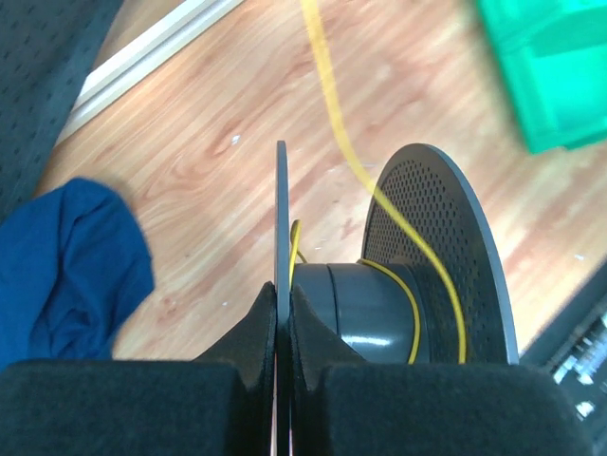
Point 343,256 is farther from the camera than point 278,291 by 30 centimetres.
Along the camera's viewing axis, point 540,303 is 41 centimetres out.
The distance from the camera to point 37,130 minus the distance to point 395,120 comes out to -7 centimetres.
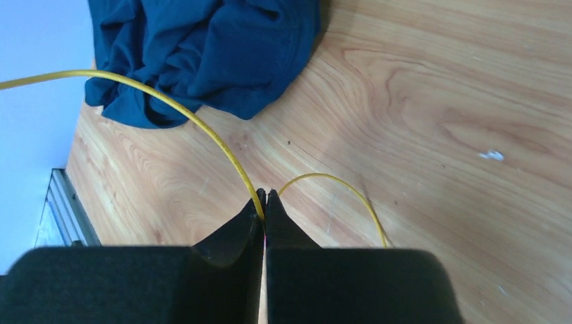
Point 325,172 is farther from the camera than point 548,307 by 8 centimetres.
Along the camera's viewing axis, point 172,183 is 34 centimetres out.
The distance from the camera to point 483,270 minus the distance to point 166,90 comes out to -15 centimetres.
